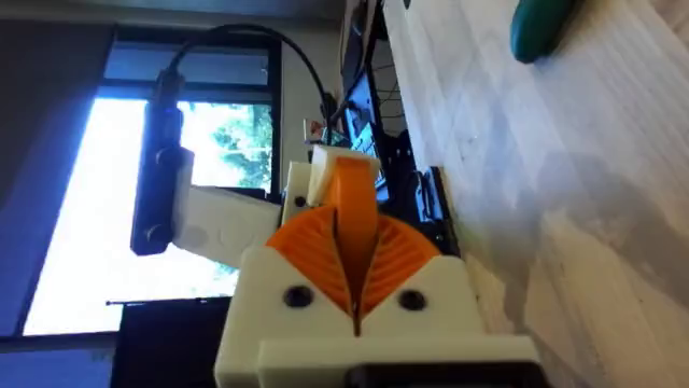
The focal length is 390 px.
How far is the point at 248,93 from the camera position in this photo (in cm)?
272.9

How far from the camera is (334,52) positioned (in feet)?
9.449

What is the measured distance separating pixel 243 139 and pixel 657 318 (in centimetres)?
267.1

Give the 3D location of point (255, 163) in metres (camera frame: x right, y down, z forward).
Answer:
(-0.626, -0.167, 2.637)

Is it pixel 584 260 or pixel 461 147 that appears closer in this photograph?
pixel 584 260

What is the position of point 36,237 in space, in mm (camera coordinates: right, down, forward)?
(-1668, 263, 2094)

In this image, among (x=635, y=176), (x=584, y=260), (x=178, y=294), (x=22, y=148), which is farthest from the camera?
(x=22, y=148)

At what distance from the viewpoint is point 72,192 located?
2.264m

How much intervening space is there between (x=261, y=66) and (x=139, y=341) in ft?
6.440

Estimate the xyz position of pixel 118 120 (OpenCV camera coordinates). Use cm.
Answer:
(-149.5, -44.2, 255.4)

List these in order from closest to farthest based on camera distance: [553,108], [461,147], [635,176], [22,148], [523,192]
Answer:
1. [635,176]
2. [553,108]
3. [523,192]
4. [461,147]
5. [22,148]

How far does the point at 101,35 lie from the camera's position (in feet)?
9.162

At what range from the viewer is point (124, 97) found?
264.0 centimetres

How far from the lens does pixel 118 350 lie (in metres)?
1.637

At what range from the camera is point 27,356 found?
182.6 centimetres

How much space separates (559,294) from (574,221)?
0.181 ft

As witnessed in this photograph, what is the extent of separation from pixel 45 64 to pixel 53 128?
533mm

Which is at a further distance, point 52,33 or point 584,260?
point 52,33

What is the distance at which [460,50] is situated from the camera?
0.437 meters

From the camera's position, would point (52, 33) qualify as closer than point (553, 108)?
No

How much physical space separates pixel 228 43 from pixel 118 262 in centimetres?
165.0

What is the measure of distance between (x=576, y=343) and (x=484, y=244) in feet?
0.433

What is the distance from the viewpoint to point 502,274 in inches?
13.88
